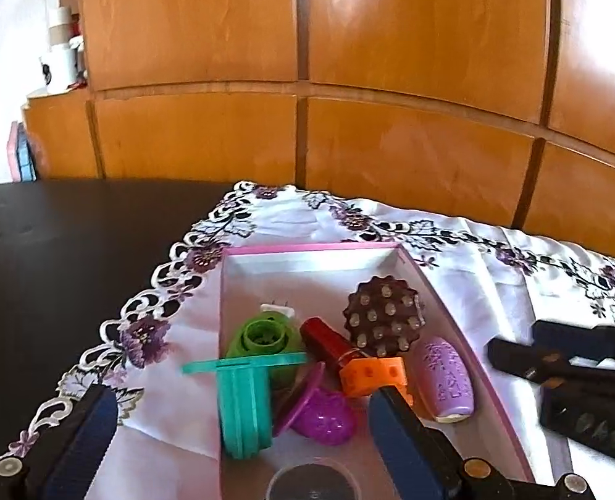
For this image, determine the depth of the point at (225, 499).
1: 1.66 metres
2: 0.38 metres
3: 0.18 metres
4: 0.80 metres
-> 3
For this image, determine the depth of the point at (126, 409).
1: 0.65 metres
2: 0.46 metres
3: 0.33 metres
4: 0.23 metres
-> 4
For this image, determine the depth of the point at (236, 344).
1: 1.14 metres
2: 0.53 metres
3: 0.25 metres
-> 3
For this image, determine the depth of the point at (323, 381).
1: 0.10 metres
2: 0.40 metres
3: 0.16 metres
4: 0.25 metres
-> 4
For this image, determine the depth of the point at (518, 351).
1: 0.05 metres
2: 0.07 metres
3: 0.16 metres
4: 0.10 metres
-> 3
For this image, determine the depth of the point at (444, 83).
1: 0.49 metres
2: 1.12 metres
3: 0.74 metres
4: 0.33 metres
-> 1
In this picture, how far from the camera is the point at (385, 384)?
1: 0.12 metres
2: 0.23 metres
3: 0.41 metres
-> 2
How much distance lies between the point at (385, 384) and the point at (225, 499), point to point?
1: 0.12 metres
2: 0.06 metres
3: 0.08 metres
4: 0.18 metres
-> 1
